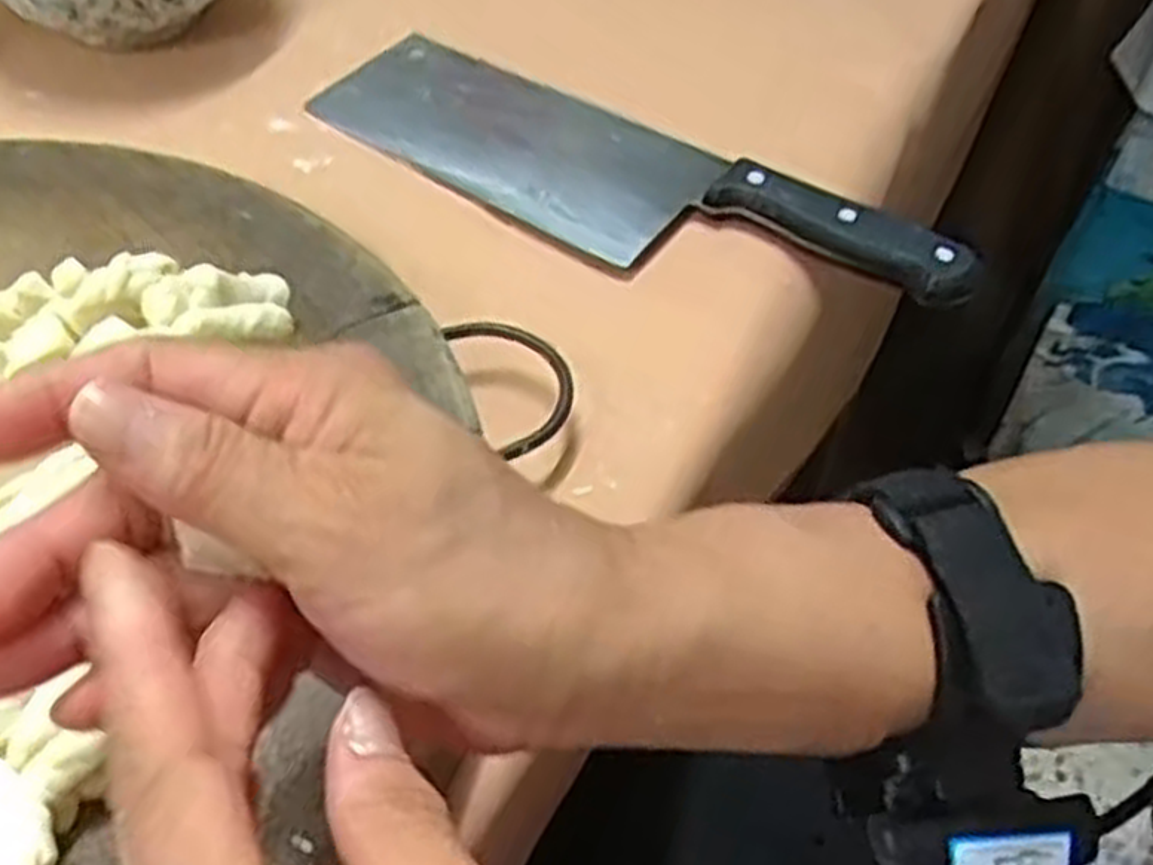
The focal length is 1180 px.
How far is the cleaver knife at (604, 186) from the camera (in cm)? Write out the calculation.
Edge pixels: (346, 76), (955, 304)
True size across the view ≈ 26.9 cm
Size in pixels = √((955 − 346)² + (304 − 76)²) = 650 px
Depth = focal length × true size ÷ size in pixels = 1180 × 26.9 ÷ 650 = 48.8 cm
